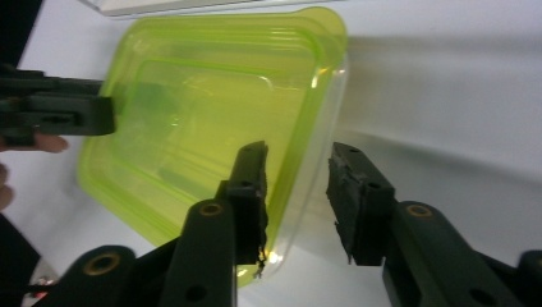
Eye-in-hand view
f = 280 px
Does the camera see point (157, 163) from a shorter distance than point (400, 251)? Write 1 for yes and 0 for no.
0

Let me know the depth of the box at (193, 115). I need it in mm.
I'd say 193 millimeters.

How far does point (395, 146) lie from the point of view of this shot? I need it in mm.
128 millimeters.

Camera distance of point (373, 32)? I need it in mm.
The camera is 145 millimeters from point (373, 32).

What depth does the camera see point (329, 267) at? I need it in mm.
Roughly 132 millimeters from the viewpoint.

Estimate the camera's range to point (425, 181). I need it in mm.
It's about 119 millimeters away.

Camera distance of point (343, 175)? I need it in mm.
Looks like 87 millimeters.

